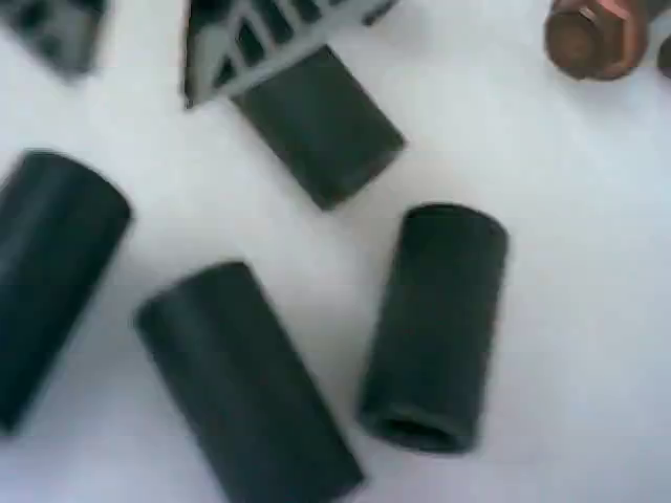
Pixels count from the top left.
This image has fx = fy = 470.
farther of point (665, 315) and point (654, 90): point (665, 315)
line length point (668, 330) to point (589, 268) (centimeters): 4.0
line length point (665, 316) to point (601, 28) (centimeters): 11.4
point (665, 315) ↔ point (654, 90) distance (centimeters): 8.2
point (645, 72) range from camera (centimeters): 14.9
farther from camera (point (665, 316) vs point (601, 28)): point (665, 316)
distance camera to point (589, 268) (centimeters): 17.4
